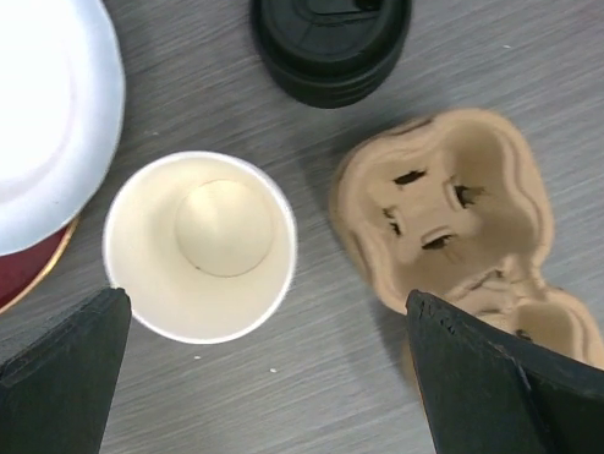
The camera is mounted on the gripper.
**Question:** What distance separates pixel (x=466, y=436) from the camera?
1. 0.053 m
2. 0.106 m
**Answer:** 2

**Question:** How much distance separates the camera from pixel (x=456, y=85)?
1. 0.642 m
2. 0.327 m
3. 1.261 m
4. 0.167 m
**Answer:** 2

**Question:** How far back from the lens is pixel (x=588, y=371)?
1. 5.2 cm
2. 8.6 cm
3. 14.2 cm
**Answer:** 2

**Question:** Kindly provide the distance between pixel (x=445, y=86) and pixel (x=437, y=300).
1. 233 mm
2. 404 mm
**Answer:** 1

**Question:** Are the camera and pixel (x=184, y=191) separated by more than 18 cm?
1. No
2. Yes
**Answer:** 2

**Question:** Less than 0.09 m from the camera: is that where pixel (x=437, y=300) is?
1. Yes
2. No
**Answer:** 2

